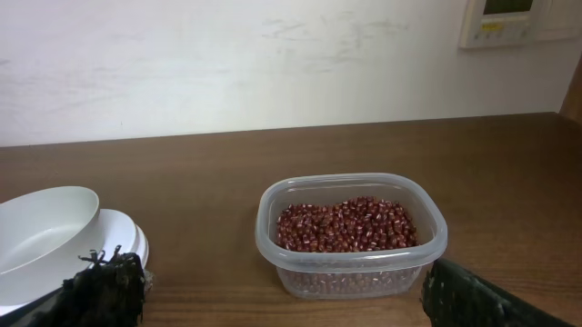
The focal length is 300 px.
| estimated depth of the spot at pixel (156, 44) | 54.2 cm |
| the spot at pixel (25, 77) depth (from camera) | 56.7 cm |
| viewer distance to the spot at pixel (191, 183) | 46.3 cm |
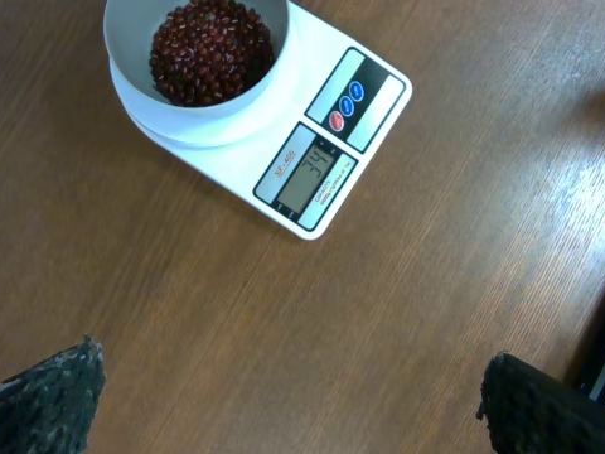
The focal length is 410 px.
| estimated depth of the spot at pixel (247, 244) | 32.8 cm |
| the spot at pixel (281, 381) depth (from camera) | 31.6 cm |
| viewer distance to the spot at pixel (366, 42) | 34.6 cm |
